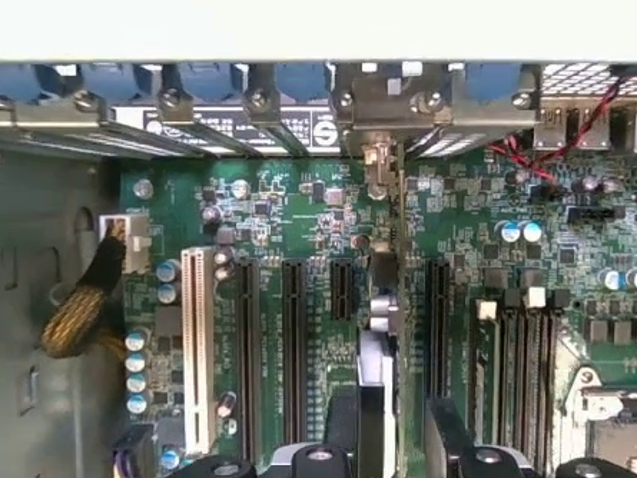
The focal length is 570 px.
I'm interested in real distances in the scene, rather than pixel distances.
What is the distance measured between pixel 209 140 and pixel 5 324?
0.280 feet

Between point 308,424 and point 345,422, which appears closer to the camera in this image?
point 345,422

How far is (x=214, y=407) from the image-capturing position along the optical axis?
245 millimetres

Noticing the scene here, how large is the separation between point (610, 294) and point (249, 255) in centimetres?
15.8

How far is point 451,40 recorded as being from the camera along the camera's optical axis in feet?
0.29

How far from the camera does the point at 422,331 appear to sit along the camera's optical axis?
9.56 inches

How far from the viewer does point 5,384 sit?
0.18 m

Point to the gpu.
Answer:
(380,365)

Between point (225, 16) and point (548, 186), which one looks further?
point (548, 186)

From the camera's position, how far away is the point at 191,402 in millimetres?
239

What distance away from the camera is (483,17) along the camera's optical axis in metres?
0.09

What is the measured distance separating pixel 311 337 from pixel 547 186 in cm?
11.7

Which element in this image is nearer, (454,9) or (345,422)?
(454,9)

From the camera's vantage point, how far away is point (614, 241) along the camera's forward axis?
9.31 inches

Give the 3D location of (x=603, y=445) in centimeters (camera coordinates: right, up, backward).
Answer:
(12.6, -9.2, -24.1)

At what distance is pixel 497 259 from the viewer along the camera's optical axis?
0.787 feet

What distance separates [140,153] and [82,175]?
0.094 ft

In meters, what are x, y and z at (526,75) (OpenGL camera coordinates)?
(0.048, 0.038, -0.127)
